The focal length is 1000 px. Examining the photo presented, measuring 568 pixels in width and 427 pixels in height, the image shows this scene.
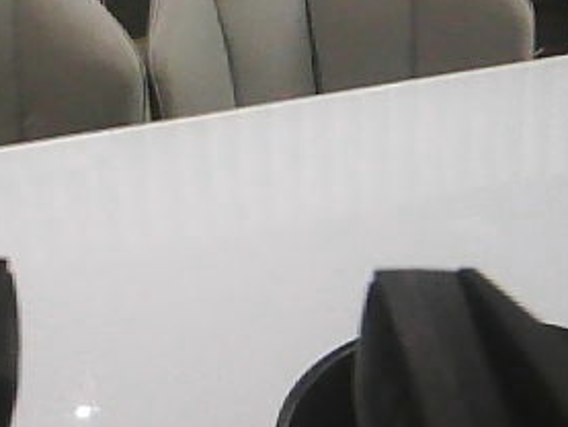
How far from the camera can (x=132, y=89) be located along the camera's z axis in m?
1.07

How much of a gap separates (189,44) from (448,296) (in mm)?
1043

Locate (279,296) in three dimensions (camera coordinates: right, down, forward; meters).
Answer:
(-0.003, 0.051, 0.640)

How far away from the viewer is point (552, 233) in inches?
28.00

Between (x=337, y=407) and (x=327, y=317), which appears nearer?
(x=337, y=407)

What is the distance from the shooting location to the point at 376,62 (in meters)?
1.27

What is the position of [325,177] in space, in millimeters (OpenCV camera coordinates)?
(32, -28, 799)

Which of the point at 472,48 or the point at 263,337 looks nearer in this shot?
the point at 263,337

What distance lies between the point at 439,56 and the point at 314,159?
0.48m

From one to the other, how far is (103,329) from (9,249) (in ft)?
0.43

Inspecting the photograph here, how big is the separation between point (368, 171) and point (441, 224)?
0.10 meters

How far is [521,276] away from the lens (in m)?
0.66

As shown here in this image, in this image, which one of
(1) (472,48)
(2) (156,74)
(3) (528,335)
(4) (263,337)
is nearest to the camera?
(3) (528,335)

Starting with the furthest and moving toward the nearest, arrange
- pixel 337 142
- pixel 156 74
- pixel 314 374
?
pixel 156 74
pixel 337 142
pixel 314 374

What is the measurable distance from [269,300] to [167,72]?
1.684 feet

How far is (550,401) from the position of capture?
0.09m

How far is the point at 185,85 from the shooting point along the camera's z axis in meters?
1.11

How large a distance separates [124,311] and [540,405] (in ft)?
1.80

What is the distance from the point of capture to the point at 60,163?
0.83 meters

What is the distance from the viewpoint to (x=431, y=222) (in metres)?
0.73

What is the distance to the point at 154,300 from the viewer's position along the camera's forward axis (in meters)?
0.64

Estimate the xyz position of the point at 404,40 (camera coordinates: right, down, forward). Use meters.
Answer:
(0.152, -0.217, 1.265)

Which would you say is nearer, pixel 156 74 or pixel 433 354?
pixel 433 354
